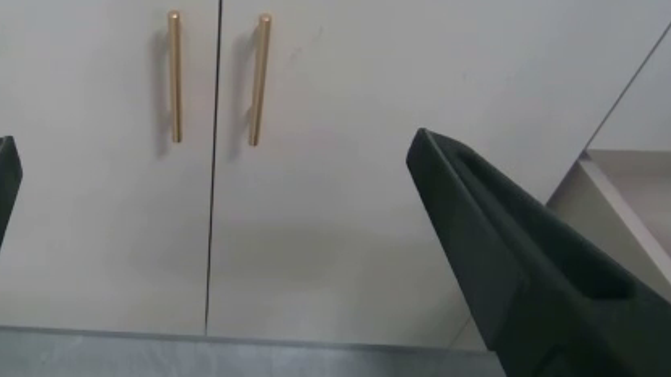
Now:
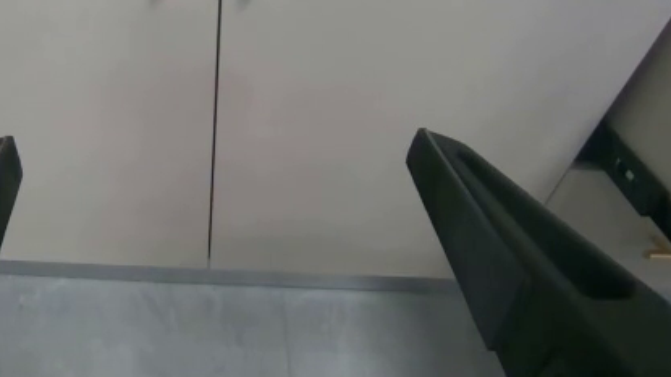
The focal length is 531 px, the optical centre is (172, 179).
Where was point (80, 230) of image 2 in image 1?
[95, 307]
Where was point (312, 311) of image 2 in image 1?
[295, 367]
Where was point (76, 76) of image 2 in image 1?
[97, 203]
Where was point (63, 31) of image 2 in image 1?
[87, 173]
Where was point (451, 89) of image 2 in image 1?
[401, 217]
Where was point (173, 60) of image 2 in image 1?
[176, 194]
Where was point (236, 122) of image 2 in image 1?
[227, 235]
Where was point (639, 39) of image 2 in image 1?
[546, 187]
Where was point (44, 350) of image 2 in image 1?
out of view
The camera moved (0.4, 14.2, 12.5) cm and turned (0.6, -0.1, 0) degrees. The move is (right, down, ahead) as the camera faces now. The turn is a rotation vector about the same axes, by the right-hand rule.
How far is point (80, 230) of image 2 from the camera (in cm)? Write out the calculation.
Match in image 1: (95, 307)
Lens distortion: small
With the camera's turn undone = (95, 307) rotated by (-0.6, 0.1, 0) degrees = (96, 313)
Shift in y = 313 - 230 = 83 px
Pixels from centre = 313 - 179 = 134 px
Depth = (focal length · move down - pixels from centre · move ahead) / shift = (531 · 14.2 - 134 · 12.5) / 83 = (7540.2 - 1675) / 83 = 5865.2 / 83 = 70.7 cm
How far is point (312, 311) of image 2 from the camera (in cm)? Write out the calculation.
Match in image 1: (295, 367)
Lens distortion: small
With the camera's turn undone = (295, 367) rotated by (-0.6, 0.1, 0) degrees = (296, 373)
Shift in y = 373 - 311 = 62 px
Pixels from centre = 373 - 179 = 194 px
Depth = (focal length · move down - pixels from centre · move ahead) / shift = (531 · 14.2 - 194 · 12.5) / 62 = (7540.2 - 2425) / 62 = 5115.2 / 62 = 82.5 cm
